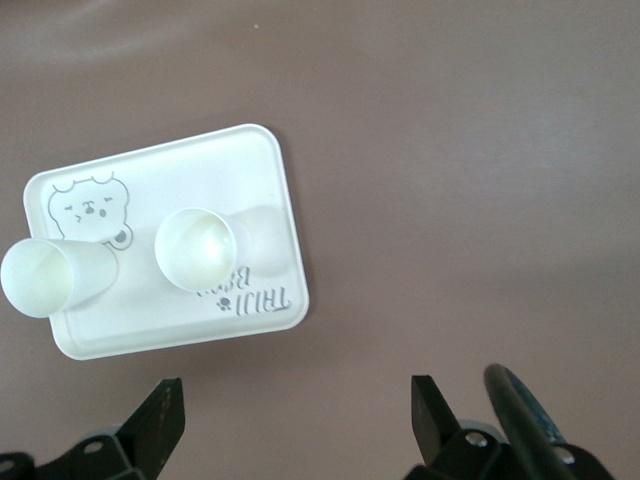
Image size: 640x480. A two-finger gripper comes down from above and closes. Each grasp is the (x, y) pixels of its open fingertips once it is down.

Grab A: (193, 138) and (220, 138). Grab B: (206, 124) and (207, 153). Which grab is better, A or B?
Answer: B

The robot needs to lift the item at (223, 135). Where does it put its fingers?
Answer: [[213, 125], [217, 149]]

